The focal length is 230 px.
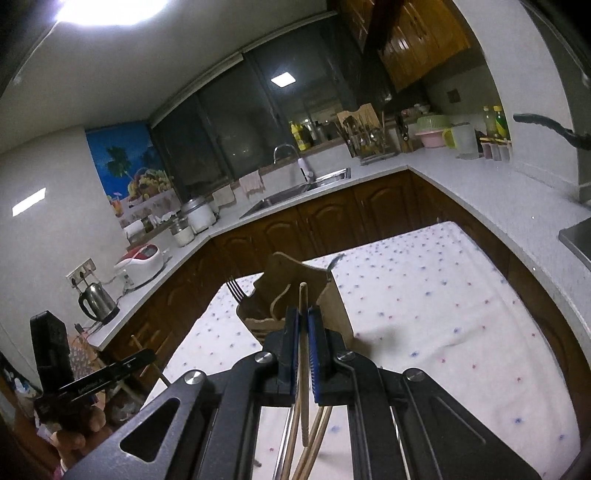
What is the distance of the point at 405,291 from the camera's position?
1.332 ft

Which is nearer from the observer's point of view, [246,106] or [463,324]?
[463,324]

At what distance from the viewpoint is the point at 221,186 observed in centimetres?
205.9

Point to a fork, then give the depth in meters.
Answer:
(235, 288), 0.356 meters

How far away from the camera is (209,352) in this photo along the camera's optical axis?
476 mm

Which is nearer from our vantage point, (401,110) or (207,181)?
(401,110)

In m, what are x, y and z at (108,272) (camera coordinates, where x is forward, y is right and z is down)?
(1.208, -1.392, 0.139)

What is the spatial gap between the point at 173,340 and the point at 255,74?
2226 millimetres

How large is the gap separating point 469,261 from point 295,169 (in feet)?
5.373

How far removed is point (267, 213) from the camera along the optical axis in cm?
142.2

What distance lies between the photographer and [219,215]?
2126 mm

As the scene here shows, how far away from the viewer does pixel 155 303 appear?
1.054m

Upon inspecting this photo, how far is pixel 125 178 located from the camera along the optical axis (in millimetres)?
1571

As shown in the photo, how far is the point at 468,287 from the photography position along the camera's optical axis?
32.6 centimetres

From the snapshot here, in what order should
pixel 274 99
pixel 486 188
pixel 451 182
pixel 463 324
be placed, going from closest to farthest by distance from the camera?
pixel 463 324 < pixel 486 188 < pixel 451 182 < pixel 274 99

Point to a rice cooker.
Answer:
(142, 258)

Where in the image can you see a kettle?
(97, 301)

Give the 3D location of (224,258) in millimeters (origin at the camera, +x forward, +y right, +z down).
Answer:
(1677, -583, 42)

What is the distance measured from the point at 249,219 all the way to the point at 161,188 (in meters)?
1.332

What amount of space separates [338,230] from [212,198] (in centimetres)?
133.9
